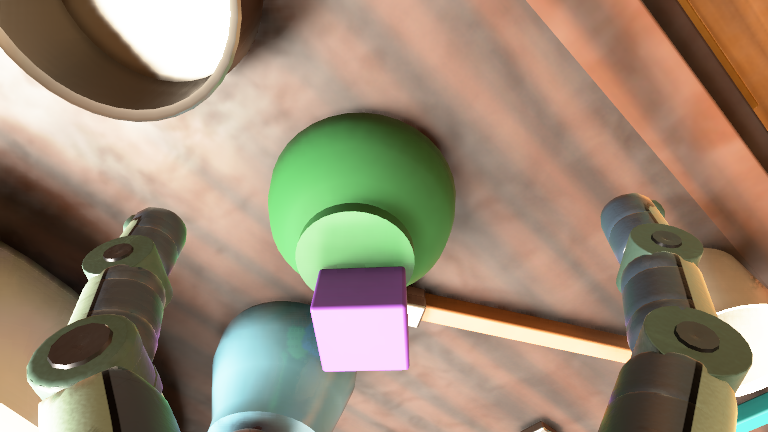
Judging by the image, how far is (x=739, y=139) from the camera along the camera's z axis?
0.251 meters

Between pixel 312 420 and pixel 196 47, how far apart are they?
8.89 inches

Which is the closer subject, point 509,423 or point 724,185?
point 724,185

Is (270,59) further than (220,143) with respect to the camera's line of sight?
No

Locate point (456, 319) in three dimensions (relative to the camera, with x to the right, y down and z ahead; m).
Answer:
(0.051, 0.072, 0.310)

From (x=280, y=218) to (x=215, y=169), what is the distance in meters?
0.065

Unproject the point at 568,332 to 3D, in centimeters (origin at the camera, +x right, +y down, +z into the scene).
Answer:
(13.3, 8.4, 32.0)

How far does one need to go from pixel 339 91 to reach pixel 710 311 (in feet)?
0.692

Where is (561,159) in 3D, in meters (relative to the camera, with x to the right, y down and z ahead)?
(0.104, -0.033, 0.260)

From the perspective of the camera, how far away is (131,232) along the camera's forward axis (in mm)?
83

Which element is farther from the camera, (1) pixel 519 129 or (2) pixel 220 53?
(1) pixel 519 129

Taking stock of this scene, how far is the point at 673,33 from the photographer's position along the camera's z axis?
11.67 inches

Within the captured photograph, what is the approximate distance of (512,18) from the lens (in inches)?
8.70

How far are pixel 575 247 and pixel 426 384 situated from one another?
169 millimetres

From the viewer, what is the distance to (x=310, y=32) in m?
0.227

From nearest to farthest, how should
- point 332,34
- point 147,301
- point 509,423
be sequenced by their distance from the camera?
point 147,301, point 332,34, point 509,423

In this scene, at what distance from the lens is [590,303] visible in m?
0.319

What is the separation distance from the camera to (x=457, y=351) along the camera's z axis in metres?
0.349

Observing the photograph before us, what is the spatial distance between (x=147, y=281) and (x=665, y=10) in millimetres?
342

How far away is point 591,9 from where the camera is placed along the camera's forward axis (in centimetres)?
21.8

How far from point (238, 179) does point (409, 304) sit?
0.136 metres

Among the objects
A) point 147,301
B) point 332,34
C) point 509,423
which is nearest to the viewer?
point 147,301

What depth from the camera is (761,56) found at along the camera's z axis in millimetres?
963
